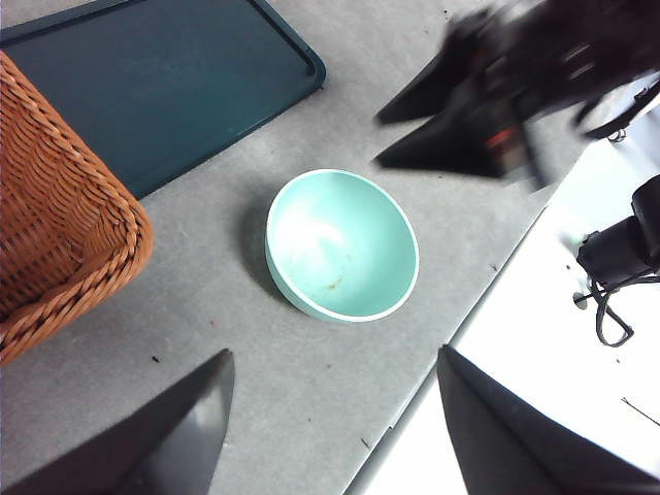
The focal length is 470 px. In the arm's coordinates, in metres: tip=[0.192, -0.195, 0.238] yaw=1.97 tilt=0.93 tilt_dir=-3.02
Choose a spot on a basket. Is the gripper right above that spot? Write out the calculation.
Basket: pixel (52, 237)
Where the gripper would land: (223, 453)
Error right in the picture ≈ -0.126 m
Error up in the picture ≈ 0.121 m
Picture right, in the arm's axes = (cos(yaw), sin(yaw)) = (cos(1.97), sin(1.97)) = (-0.389, 0.921)
Picture up, in the arm's axes = (-sin(yaw), cos(yaw)) = (-0.921, -0.389)
Move = error right · picture right + error up · picture up = -0.126 · (-0.389, 0.921) + 0.121 · (-0.921, -0.389) = (-0.062, -0.163) m
Goal = tip + move = (0.192, -0.195) + (-0.062, -0.163) = (0.130, -0.358) m
Distance to move = √((-0.062)² + (-0.163)²) = 0.174 m
Lined up (within 0.02 m)? 0.174 ≥ 0.02, so no
